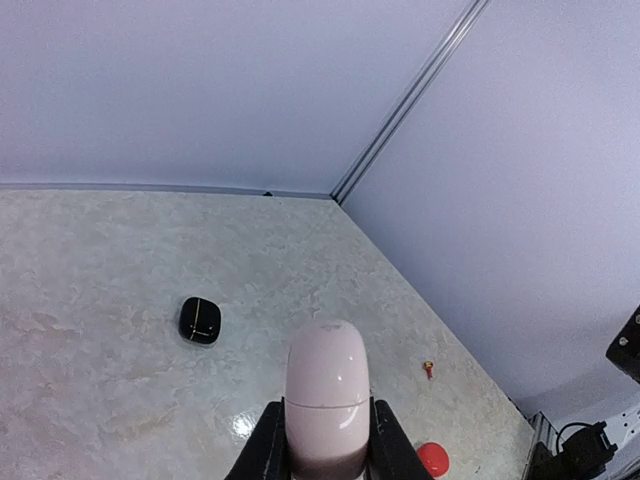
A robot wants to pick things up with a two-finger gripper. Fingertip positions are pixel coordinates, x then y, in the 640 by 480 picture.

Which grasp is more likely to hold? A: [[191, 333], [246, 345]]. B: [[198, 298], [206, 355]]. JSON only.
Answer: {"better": "B", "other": "finger_hits_object"}

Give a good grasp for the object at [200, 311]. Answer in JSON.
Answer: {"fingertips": [[169, 317], [225, 332]]}

